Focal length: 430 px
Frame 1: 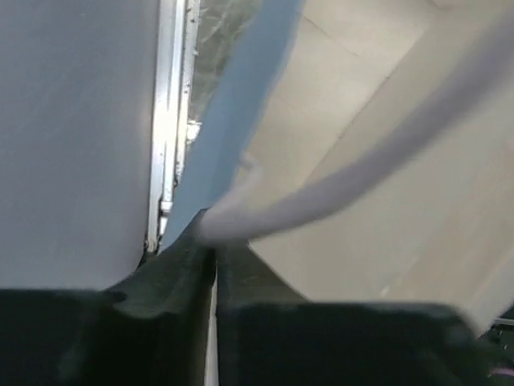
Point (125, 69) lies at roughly 0.31 m from the camera.
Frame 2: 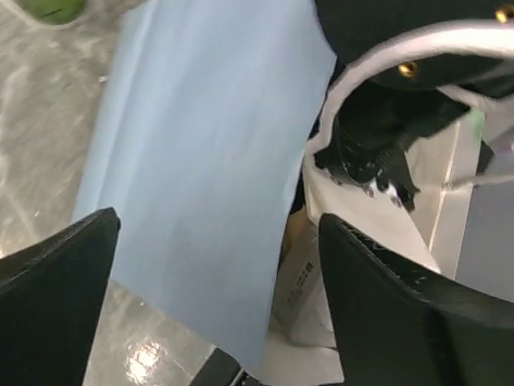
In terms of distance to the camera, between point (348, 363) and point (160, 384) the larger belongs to point (160, 384).
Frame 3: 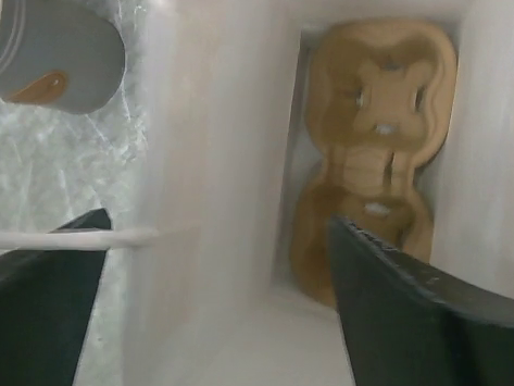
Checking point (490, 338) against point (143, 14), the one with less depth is point (490, 338).
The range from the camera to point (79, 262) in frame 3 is 0.12 m.
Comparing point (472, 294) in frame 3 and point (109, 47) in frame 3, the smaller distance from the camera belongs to point (472, 294) in frame 3.
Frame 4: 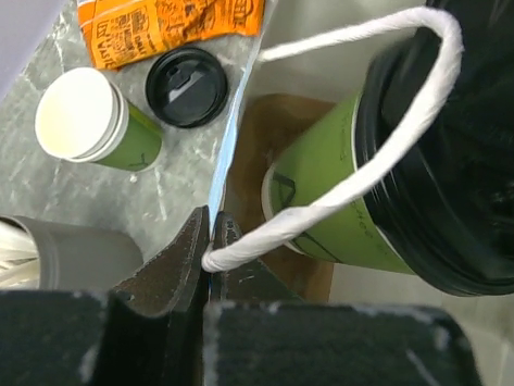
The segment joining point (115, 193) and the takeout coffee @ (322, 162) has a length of 0.40 m.
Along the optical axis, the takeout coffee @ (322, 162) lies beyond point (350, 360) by 0.13 m.
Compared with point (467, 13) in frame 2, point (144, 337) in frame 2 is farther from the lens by 0.29 m.
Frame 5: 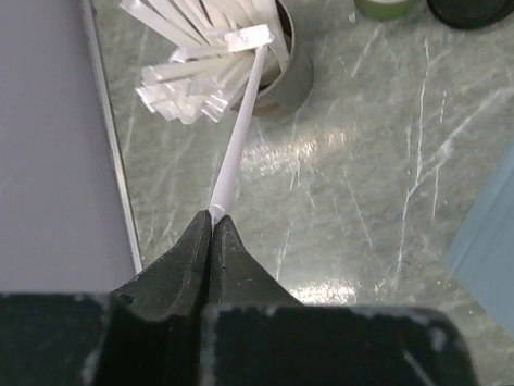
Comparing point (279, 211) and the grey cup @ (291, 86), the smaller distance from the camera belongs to the grey cup @ (291, 86).
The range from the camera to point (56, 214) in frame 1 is 0.22 m.
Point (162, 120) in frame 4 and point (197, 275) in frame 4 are 0.41 m apart.
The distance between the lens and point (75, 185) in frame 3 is 0.43 m.
